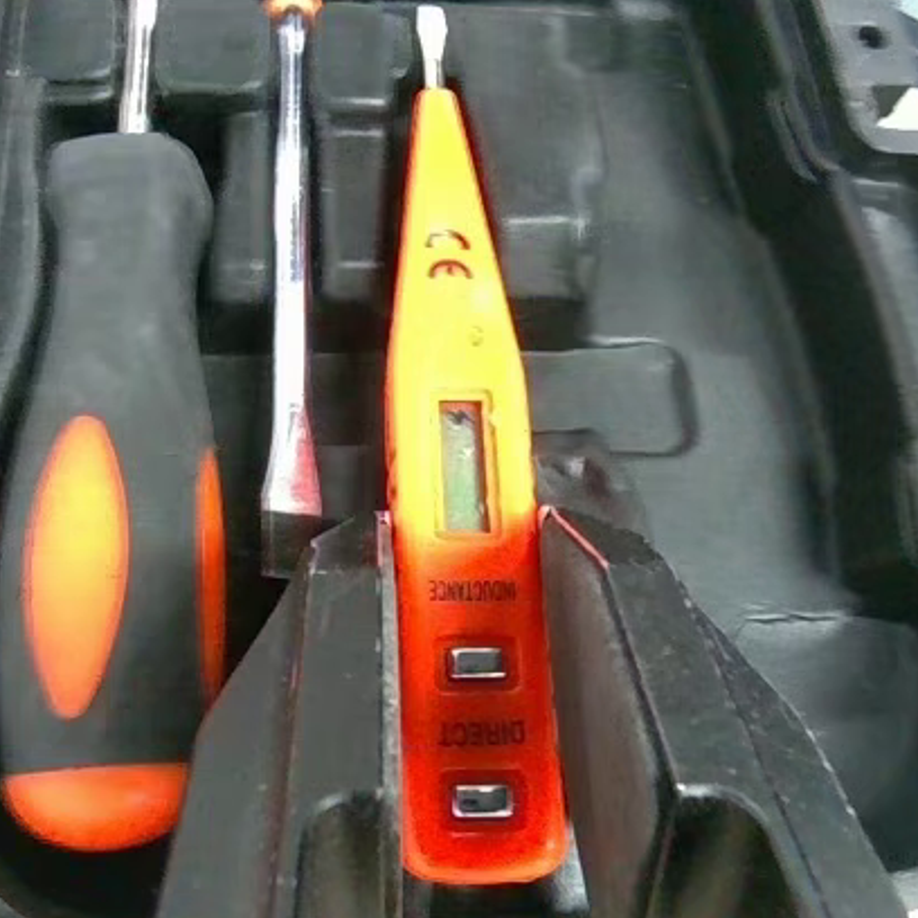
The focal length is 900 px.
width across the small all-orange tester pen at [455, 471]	16 millimetres
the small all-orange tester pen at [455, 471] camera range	99 millimetres
